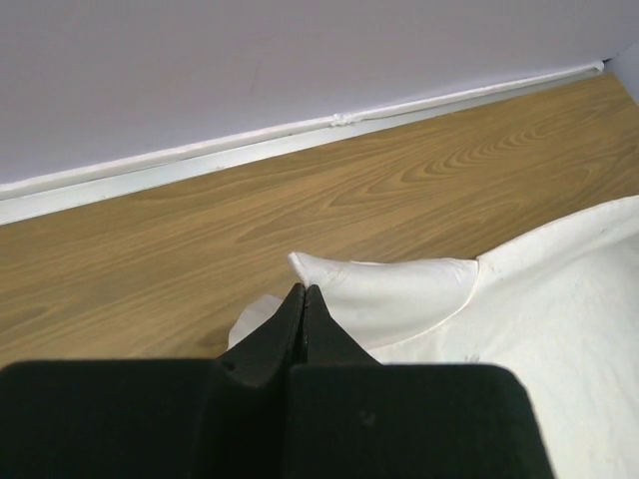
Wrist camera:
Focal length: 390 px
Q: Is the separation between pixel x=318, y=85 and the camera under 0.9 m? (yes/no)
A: Yes.
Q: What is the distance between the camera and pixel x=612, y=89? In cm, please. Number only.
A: 62.0
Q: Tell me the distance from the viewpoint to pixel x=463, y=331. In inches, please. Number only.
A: 14.7
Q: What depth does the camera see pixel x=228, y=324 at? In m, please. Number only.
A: 0.314
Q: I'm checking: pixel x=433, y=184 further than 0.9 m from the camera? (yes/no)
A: No.
